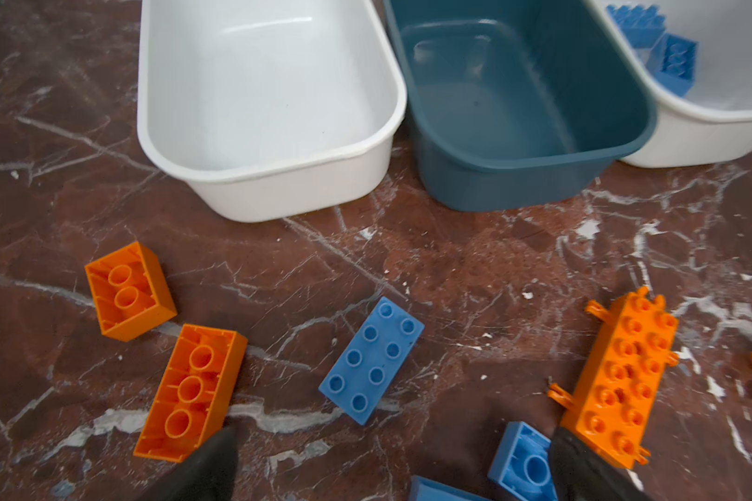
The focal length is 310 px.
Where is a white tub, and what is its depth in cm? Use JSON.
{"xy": [271, 94], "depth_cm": 28.5}
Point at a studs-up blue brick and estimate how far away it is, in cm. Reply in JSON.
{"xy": [358, 380], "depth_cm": 17.7}
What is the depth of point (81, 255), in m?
0.221
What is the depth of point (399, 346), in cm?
18.1
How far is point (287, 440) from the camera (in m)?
0.181
